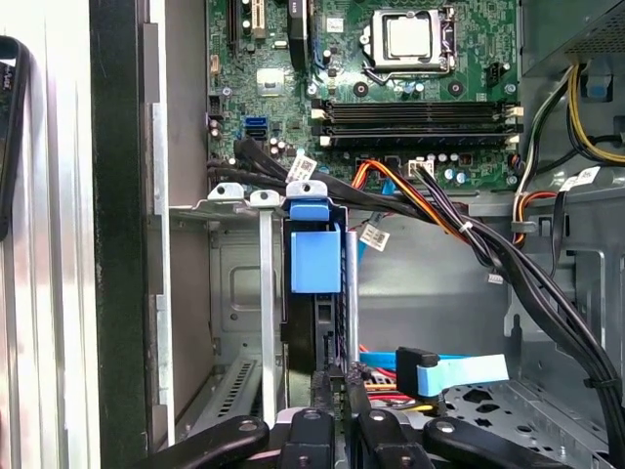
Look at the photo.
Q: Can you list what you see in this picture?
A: An open computer case with a green circuit board, a processor, memory slots, bundled cables, blue plastic parts and a black gripper.
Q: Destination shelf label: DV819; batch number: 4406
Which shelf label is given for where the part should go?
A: DV819
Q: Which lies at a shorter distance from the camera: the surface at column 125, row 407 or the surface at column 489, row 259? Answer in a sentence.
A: That would be the surface at column 125, row 407.
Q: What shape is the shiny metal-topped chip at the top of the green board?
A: Roughly square
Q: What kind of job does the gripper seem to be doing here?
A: Working on a computer's insides
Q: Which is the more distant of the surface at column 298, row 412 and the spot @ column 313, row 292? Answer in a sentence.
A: The spot @ column 313, row 292 is further.
